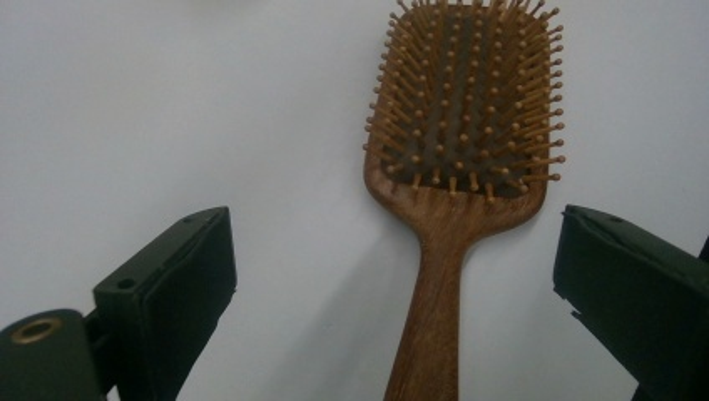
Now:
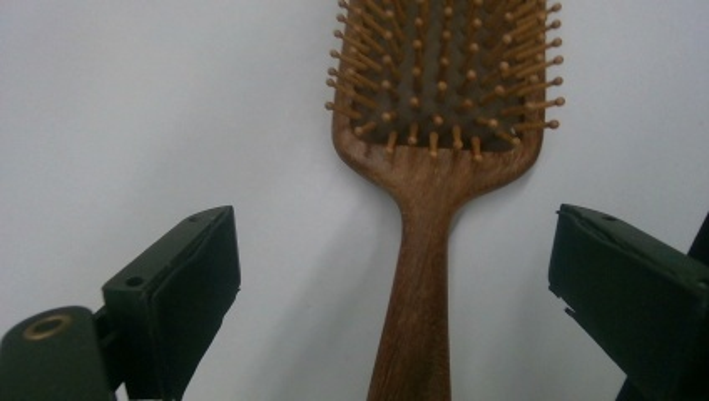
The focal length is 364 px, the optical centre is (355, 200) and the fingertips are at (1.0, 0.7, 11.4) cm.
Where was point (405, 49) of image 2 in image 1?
[432, 107]
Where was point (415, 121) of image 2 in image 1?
[438, 165]
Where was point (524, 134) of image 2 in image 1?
[530, 184]
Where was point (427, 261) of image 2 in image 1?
[442, 287]
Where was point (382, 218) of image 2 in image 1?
[402, 249]
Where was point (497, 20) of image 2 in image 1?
[510, 90]
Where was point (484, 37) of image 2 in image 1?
[499, 103]
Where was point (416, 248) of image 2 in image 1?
[432, 276]
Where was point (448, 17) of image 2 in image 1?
[471, 85]
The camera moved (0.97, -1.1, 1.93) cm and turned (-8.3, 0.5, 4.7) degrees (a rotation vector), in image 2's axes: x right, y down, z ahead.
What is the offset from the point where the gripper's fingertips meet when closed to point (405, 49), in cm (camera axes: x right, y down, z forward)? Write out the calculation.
Match in image 1: (432, 107)
Lens distortion: small
With the camera's turn undone = (432, 107) rotated by (8.3, -0.5, -4.7) degrees = (422, 42)
Parallax in x = 422 - 405 = 17 px
Pixels from centre = 422 - 355 = 67 px
Depth = (focal length · move right - pixels from centre · move ahead) / parallax = (364 · 0.97 - 67 · 1.93) / 17 = (353.08 - 129.31) / 17 = 223.77 / 17 = 13.2 cm
Right of the camera = (x - centre x) · depth / focal length = (405 - 355) · 13.2 / 364 = 1.8 cm
Down from the camera = (y - centre y) · depth / focal length = (49 - 200) · 13.2 / 364 = -5.5 cm
From the fingertips = (right, down, depth) - fingertips = (1.8, -5.5, 13.2) - (1.0, 0.7, 11.4) = (0.8, -6.2, 1.8) cm
Would closing now pinch that exact spot? no
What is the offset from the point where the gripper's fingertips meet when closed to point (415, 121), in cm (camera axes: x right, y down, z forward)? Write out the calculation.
Match in image 1: (438, 165)
Lens distortion: small
With the camera's turn undone = (438, 165) rotated by (8.3, -0.5, -4.7) degrees = (431, 104)
Parallax in y = 104 - 121 = -17 px
Pixels from centre = 104 - 200 = -96 px
Depth = (focal length · move down - pixels from centre · move ahead) / parallax = (364 · (-1.1) - (-96) · 1.93) / (-17) = (-400.4 - (-185.28)) / (-17) = -215.12 / (-17) = 12.7 cm
Right of the camera = (x - centre x) · depth / focal length = (415 - 355) · 12.7 / 364 = 2.1 cm
Down from the camera = (y - centre y) · depth / focal length = (121 - 200) · 12.7 / 364 = -2.8 cm
From the fingertips = (right, down, depth) - fingertips = (2.1, -2.8, 12.7) - (1.0, 0.7, 11.4) = (1.1, -3.5, 1.3) cm
Would closing now pinch that exact spot? no
